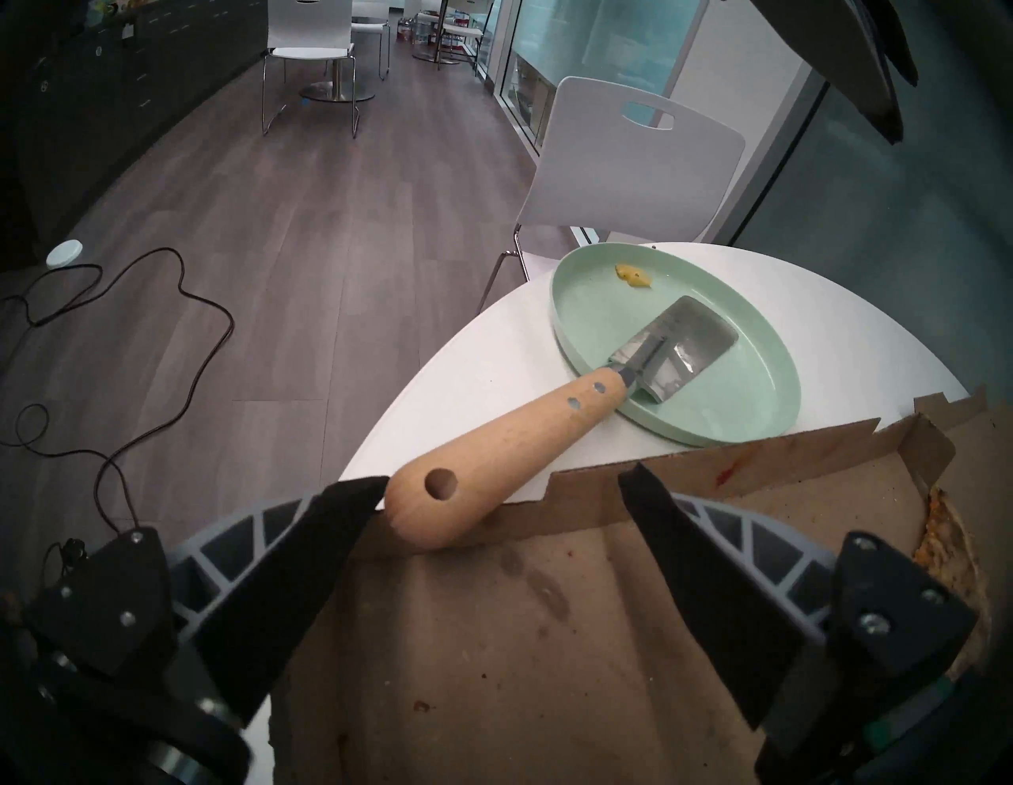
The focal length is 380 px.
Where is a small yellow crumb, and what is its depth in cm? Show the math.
Position in the image: (634, 276)
Edge pixels: (615, 269), (651, 284)
Size in pixels = √((651 − 615)² + (284 − 269)²) = 39 px
Real size ≈ 3.1 cm
Distance from the camera = focal length × real size / size in pixels = 380 × 3.1 / 39 = 30.2 cm
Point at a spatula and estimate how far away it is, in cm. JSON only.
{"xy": [452, 486], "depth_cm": 11.0}
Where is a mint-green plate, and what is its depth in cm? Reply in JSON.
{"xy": [747, 396], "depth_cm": 24.6}
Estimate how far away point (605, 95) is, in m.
0.66
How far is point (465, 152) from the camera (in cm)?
233.0
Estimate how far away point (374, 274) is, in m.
1.42
